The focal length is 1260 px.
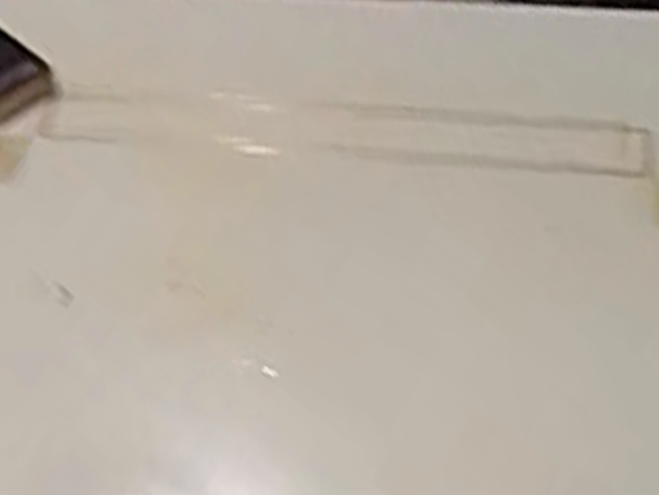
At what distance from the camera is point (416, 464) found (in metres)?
0.661

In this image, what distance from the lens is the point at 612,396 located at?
0.680 meters

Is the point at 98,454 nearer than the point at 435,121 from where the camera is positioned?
Yes

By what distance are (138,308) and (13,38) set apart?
0.847ft

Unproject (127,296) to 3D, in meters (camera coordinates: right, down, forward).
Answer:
(-0.113, 0.028, 0.714)

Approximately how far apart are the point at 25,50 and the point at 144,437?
1.043 feet

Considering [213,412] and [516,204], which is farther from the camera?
[516,204]

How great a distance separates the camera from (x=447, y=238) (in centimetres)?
76.6

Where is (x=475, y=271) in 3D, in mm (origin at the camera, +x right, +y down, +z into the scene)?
(87, 14, 749)

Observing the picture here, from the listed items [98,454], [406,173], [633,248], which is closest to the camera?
[98,454]

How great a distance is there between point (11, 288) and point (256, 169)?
18.8 cm

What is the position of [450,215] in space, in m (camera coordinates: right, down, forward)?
(0.075, -0.020, 0.780)

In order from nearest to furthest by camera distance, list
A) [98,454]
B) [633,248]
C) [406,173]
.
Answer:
[98,454], [633,248], [406,173]

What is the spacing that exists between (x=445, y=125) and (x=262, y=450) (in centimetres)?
26.9

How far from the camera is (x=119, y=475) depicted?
0.652 meters

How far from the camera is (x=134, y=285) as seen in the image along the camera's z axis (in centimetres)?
71.9

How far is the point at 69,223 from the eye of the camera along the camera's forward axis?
2.537 feet

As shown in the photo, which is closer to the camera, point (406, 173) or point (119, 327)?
point (119, 327)

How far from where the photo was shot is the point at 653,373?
678mm

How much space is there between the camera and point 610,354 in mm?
696

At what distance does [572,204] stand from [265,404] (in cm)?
22.6

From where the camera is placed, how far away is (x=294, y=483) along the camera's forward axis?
65.4 centimetres

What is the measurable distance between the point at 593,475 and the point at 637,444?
0.030 meters
